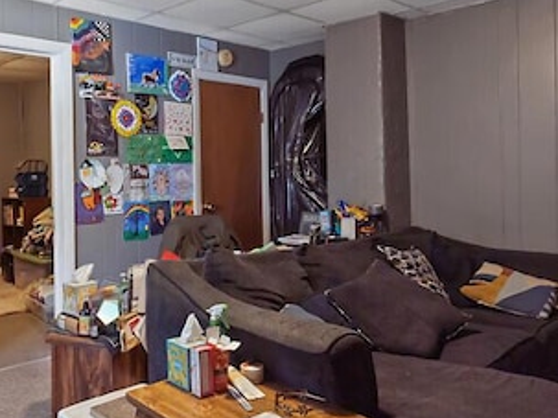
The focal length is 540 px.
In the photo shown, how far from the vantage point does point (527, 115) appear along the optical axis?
352 cm

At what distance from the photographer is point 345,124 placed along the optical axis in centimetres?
404

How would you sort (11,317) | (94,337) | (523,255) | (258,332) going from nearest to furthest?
(258,332)
(94,337)
(523,255)
(11,317)

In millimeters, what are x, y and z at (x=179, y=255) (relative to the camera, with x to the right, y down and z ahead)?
(-664, 296, 3526)

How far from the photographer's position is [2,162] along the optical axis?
258 inches

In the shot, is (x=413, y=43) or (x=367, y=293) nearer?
(x=367, y=293)

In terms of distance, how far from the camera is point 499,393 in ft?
6.39

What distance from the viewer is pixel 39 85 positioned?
644 cm

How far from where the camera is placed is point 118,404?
6.99 feet

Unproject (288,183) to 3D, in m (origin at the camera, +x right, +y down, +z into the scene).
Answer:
(0.06, -0.23, 4.76)

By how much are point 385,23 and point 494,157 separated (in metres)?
1.18

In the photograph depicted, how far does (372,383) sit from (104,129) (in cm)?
272

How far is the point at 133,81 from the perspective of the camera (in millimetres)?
3828

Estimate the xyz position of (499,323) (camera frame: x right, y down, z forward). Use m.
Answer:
(1.12, 0.58, 2.94)

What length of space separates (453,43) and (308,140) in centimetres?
136

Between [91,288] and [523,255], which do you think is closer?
[91,288]

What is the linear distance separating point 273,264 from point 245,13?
1.90m

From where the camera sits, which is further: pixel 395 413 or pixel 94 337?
pixel 94 337

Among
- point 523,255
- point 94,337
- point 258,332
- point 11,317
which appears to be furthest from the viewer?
point 11,317

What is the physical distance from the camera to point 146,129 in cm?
394

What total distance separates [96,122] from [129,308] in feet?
5.22

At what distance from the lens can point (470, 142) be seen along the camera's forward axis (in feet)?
12.4

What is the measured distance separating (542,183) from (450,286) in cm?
85
